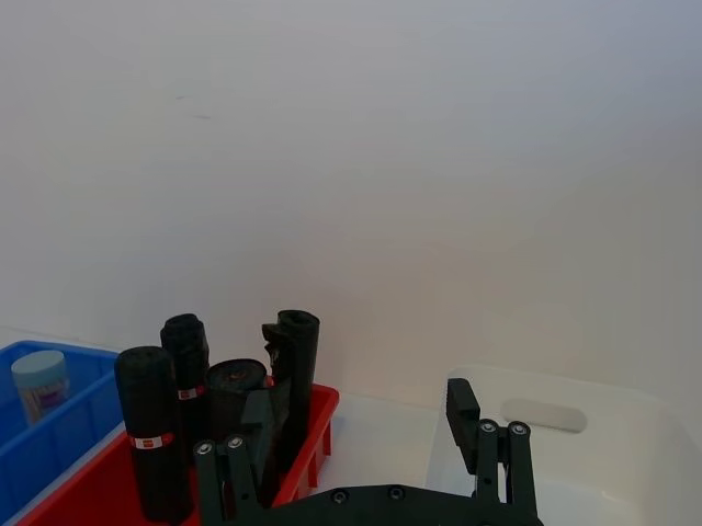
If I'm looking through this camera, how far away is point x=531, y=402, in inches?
About 16.9 in from the camera.
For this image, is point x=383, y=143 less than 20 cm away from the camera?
no
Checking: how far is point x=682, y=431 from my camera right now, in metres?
I'd say 0.352 m.
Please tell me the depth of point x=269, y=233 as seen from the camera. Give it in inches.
21.7 in, roughly.
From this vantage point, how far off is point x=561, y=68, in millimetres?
The depth is 408 mm.
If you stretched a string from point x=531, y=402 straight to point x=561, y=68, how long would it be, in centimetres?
Straight line: 32.7 cm.
